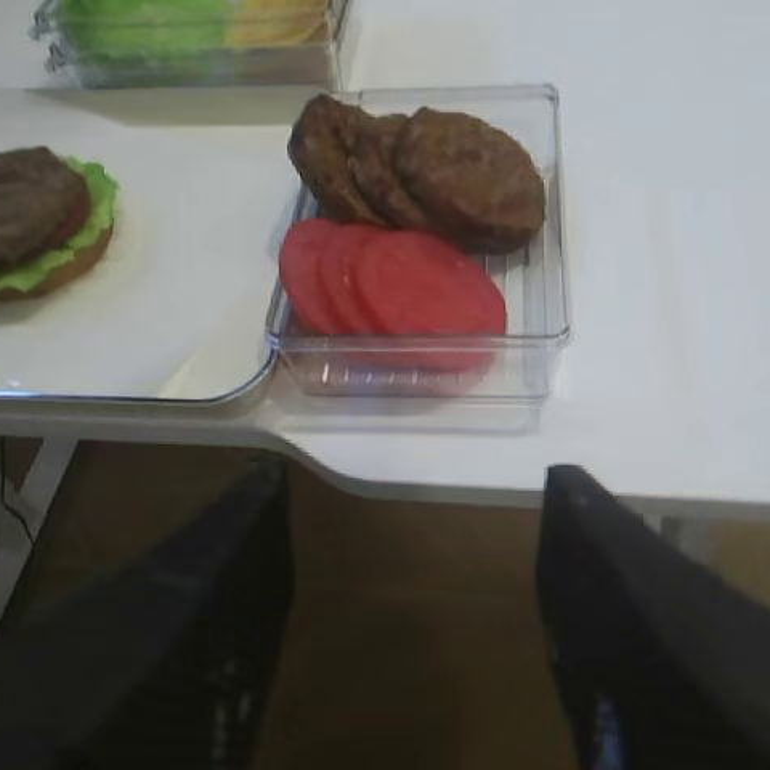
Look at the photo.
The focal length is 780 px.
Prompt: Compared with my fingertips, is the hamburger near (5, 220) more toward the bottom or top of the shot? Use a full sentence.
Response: The hamburger near (5, 220) is nearer the top of the shot than the fingertips.

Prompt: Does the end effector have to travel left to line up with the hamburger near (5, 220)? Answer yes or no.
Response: Yes

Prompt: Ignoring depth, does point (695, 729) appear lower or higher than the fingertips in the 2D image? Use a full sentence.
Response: In the 2D image, point (695, 729) appears lower than the fingertips.

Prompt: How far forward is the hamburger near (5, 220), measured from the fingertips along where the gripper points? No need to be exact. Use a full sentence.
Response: Looking down the gripper's axis, the fingertips are behind the hamburger near (5, 220) by 12 in.

